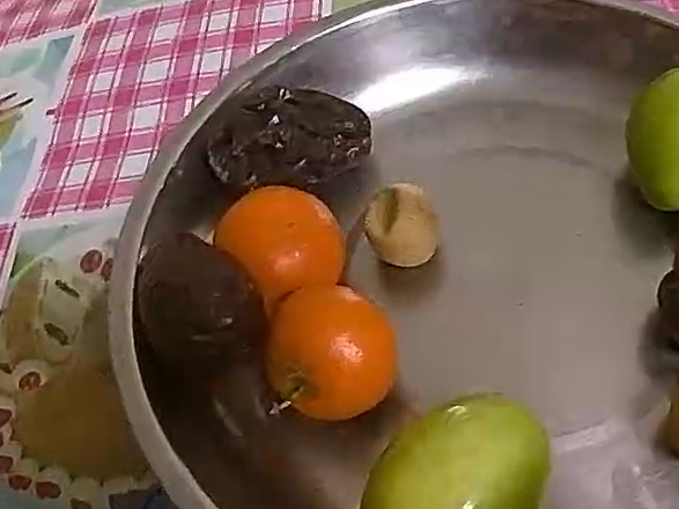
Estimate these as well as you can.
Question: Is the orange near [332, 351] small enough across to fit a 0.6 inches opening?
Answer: No.

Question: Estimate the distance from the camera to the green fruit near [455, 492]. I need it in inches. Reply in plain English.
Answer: In this image, the depth of the green fruit near [455, 492] is roughly 5.9 inches.

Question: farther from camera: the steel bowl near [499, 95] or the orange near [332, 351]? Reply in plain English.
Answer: Of the steel bowl near [499, 95] and the orange near [332, 351], the one sitting further away is the steel bowl.

